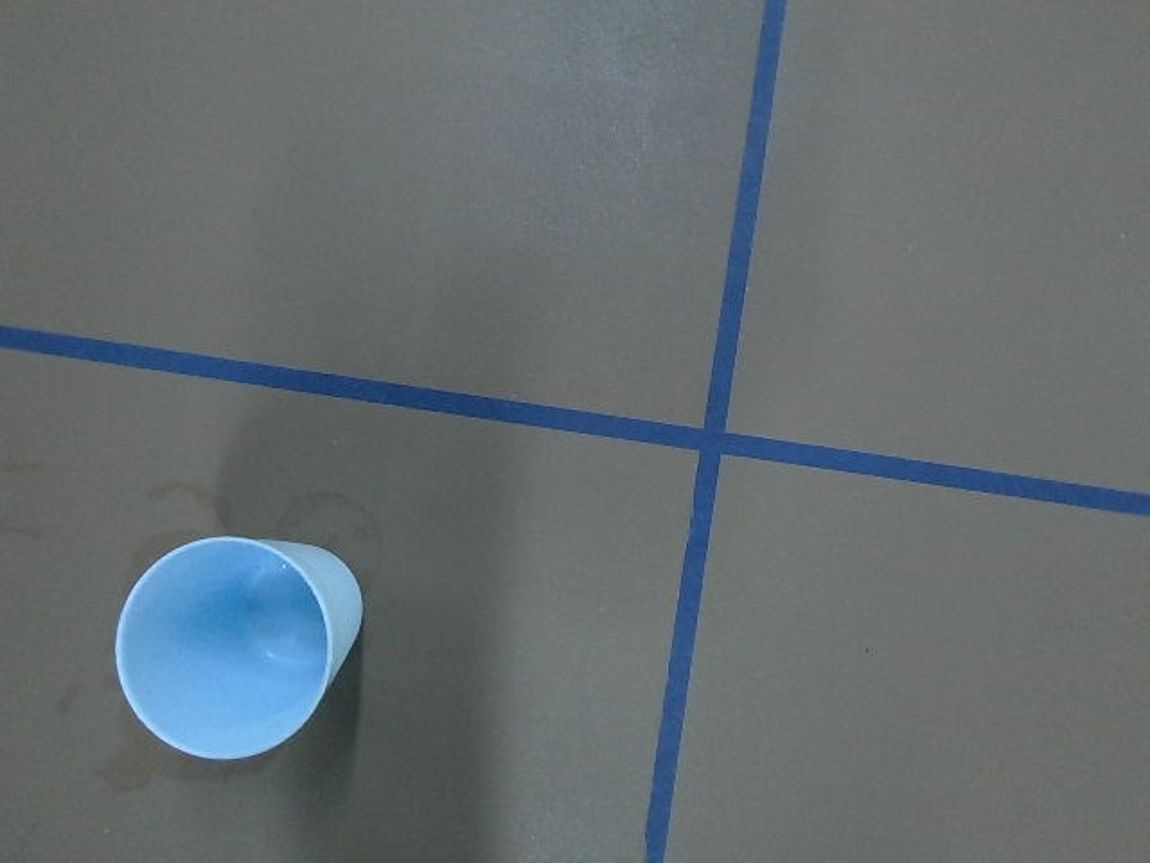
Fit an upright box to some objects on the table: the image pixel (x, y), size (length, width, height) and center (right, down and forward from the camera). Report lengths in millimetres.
light blue cup: [225, 648], [76, 73, 80], [-124, 78, 332] mm

